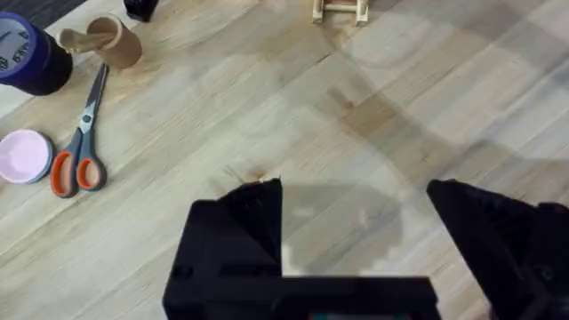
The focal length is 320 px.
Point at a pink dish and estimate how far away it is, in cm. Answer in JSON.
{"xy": [26, 156], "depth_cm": 48.2}
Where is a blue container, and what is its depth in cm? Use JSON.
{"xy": [27, 53], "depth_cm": 43.7}
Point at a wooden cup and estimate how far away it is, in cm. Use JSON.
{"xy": [111, 40], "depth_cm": 46.0}
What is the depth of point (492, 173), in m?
0.460
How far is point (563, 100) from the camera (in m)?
0.471
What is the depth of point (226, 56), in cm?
50.5
